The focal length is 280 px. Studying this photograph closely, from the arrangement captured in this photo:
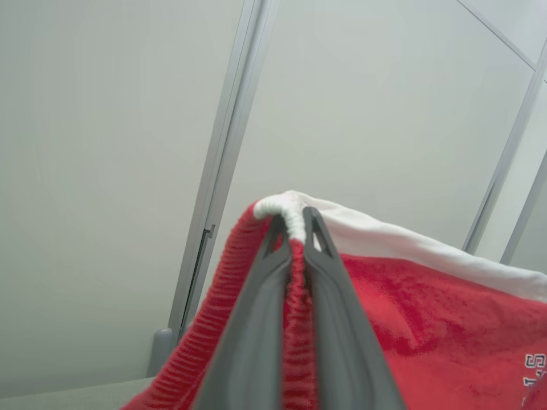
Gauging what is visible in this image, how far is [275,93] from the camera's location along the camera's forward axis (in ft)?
2.033

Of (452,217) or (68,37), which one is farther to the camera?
(452,217)

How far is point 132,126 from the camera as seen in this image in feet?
1.756

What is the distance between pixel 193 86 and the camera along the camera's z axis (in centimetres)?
55.2

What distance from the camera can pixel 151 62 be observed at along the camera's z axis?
20.26 inches

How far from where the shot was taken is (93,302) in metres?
0.605

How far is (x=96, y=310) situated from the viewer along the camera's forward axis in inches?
24.10

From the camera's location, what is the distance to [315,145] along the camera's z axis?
2.280 ft

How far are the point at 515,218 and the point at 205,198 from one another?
1134 millimetres

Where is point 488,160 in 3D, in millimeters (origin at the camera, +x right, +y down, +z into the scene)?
(801, -167, 951)

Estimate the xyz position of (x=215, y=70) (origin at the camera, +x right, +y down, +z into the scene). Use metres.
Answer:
(-0.113, -0.267, 0.557)

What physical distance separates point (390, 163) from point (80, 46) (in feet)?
2.462

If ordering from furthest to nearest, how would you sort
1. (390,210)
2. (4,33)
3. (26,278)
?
1. (390,210)
2. (26,278)
3. (4,33)

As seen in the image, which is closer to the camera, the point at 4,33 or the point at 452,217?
the point at 4,33

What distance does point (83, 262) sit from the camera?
1.886ft

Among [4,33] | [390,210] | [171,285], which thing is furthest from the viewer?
[390,210]

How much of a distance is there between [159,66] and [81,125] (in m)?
0.169

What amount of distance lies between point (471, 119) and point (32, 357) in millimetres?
1316

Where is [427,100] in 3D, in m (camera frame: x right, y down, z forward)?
(0.454, -0.309, 0.768)

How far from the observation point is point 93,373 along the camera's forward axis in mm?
652

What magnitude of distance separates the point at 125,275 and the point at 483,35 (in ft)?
3.854

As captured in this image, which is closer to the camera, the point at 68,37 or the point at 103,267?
the point at 68,37

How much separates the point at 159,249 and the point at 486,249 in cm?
119.5
